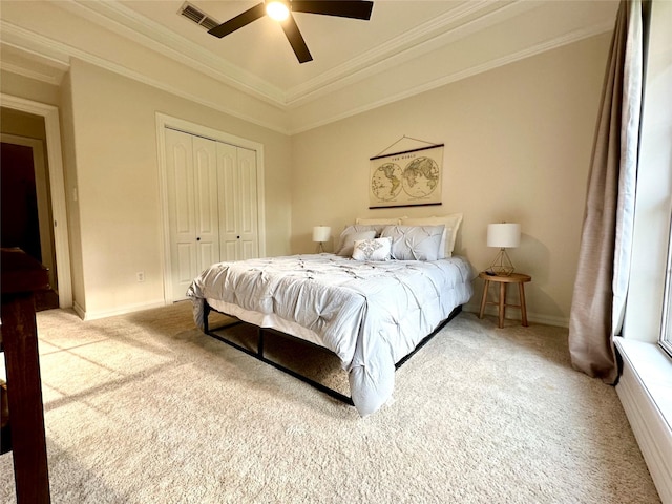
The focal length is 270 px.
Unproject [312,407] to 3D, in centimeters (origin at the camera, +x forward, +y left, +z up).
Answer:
(145, 13, -83)

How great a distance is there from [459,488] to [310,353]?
4.16 feet

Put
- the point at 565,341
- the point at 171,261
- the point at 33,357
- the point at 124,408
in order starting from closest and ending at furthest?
the point at 33,357 < the point at 124,408 < the point at 565,341 < the point at 171,261

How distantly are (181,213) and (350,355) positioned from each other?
3217 millimetres

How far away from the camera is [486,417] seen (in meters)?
1.39

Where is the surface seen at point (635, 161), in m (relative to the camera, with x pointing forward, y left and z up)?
(1.58, -1.74, 0.53)

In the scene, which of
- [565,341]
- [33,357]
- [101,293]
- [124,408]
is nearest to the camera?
[33,357]

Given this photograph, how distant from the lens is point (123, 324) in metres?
2.69

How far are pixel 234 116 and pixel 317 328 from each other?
3760 mm

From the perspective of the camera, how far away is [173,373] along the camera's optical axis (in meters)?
1.78

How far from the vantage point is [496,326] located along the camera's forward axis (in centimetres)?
266

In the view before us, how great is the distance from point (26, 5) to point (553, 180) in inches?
195

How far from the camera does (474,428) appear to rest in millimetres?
1310

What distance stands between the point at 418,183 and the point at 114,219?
141 inches

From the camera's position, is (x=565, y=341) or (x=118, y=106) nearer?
(x=565, y=341)

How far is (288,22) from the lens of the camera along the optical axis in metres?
2.18

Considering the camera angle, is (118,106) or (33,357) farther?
(118,106)

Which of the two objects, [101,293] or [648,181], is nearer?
[648,181]

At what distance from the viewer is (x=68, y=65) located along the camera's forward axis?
2672 millimetres

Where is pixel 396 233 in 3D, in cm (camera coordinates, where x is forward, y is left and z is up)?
(301, -67, 20)

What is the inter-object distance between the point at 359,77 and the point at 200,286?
10.3 feet

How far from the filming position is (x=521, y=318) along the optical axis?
9.37 ft

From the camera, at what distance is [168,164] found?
3408 millimetres
